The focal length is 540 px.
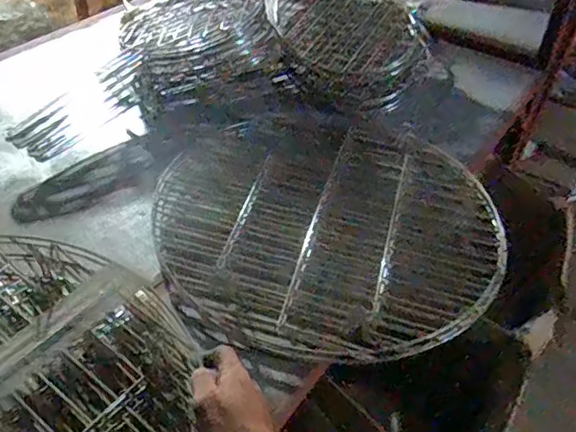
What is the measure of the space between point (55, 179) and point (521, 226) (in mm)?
973

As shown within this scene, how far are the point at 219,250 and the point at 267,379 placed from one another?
0.207m

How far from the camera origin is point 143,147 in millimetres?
995

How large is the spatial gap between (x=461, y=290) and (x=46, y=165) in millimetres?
719

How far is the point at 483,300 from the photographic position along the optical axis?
75.1 centimetres

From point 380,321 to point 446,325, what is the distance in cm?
8.8

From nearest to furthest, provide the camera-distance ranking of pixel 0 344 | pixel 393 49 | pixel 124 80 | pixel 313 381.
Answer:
1. pixel 0 344
2. pixel 313 381
3. pixel 124 80
4. pixel 393 49

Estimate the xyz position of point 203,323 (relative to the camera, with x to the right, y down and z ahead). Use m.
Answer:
(-0.111, 0.142, 0.708)

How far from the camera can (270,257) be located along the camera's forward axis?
2.571 feet

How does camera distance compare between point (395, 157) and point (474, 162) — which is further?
point (474, 162)

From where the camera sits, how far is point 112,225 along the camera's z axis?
0.847 meters

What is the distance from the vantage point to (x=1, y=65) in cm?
116.8

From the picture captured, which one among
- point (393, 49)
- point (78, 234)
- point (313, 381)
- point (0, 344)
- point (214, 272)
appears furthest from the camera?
point (393, 49)

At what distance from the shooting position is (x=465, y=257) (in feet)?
2.638

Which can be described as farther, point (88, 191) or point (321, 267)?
point (88, 191)

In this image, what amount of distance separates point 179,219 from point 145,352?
303mm

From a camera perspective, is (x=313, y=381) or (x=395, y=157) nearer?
(x=313, y=381)

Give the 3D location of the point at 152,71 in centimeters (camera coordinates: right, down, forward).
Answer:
(-26.3, -28.1, 104.0)

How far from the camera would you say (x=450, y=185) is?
0.904 metres

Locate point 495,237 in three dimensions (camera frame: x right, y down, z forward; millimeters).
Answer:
(314, 32, 831)

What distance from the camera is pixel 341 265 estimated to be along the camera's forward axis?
0.782 m

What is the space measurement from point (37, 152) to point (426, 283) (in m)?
0.686

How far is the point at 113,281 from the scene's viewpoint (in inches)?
24.51
